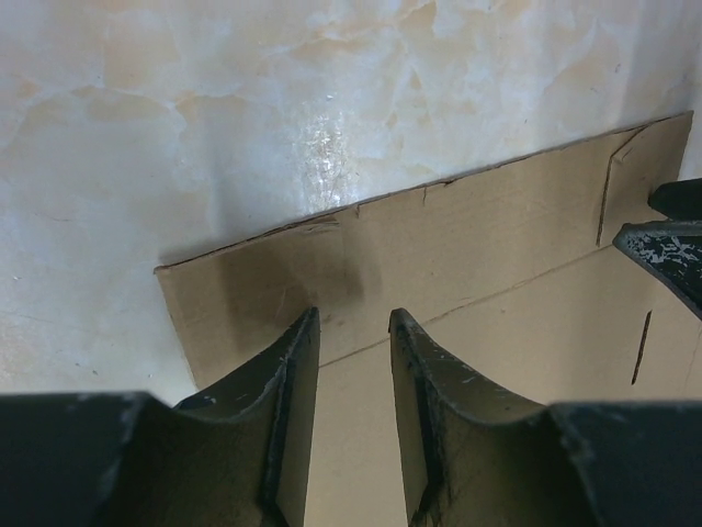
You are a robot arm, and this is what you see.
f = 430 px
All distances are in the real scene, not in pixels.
Query: The spot at pixel [641, 323] is how far from the spot at pixel [430, 204]?
Result: About 0.193 metres.
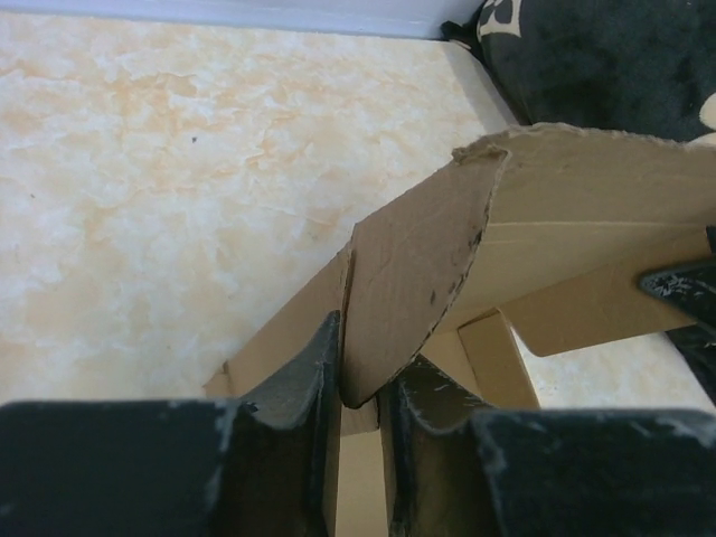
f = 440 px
Query: The spot at pixel [529, 274] is how far from the spot at pixel [280, 121]?
Result: About 0.308 metres.
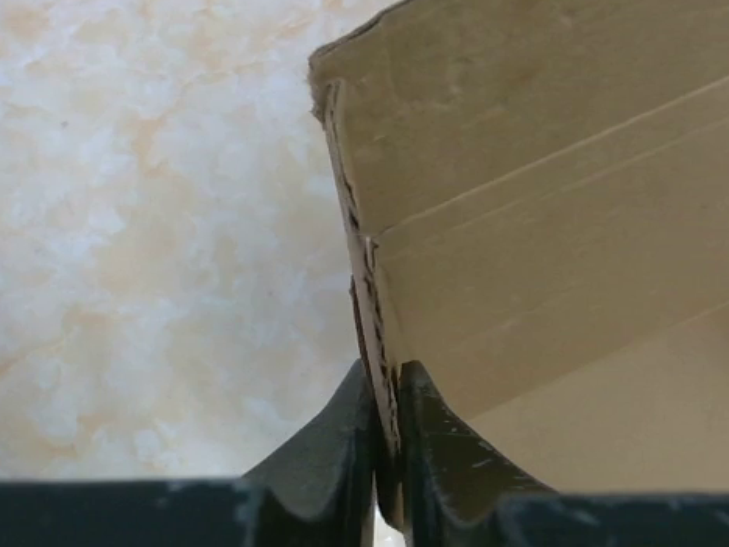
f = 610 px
Query: The spot at pixel [220, 103] is how far from the spot at pixel [158, 444]?
Result: About 0.205 metres.
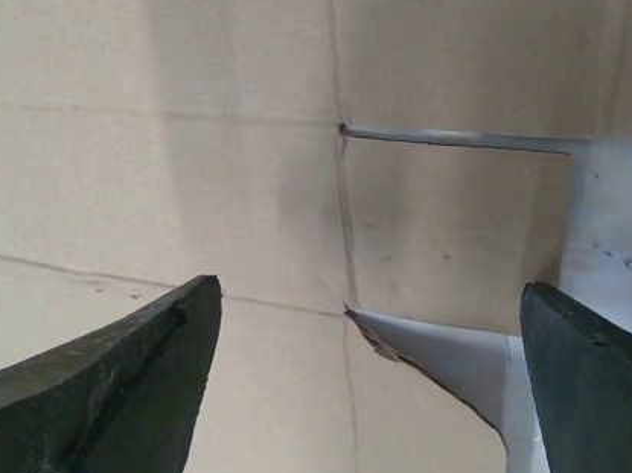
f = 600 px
Query: The spot at pixel [99, 390] is how far from the spot at pixel [408, 98]?
Result: About 0.092 metres.
